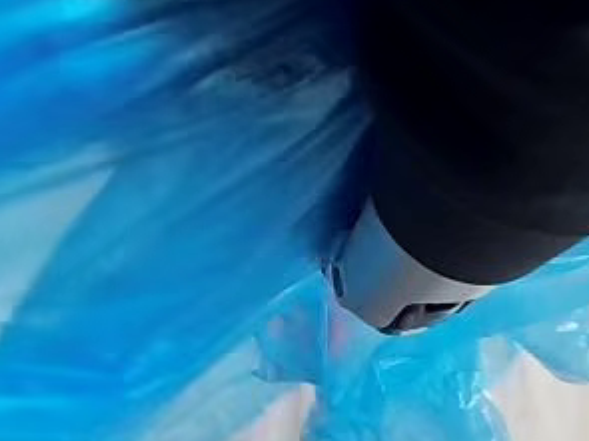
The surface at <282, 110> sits 92 millimetres from the camera.
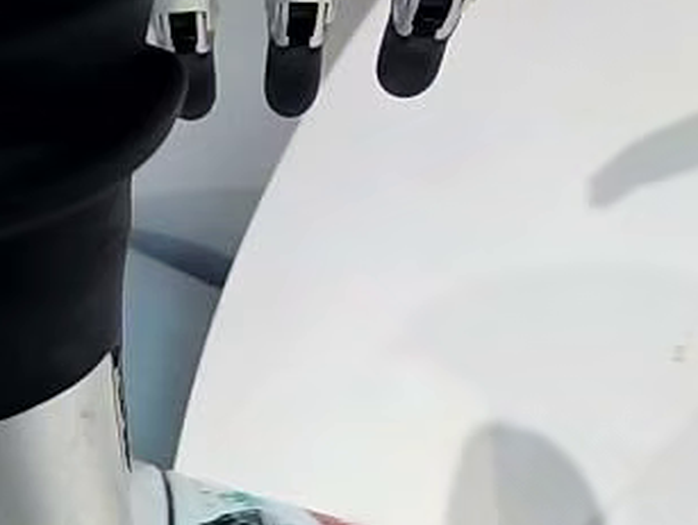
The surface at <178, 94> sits 59 millimetres from the camera.
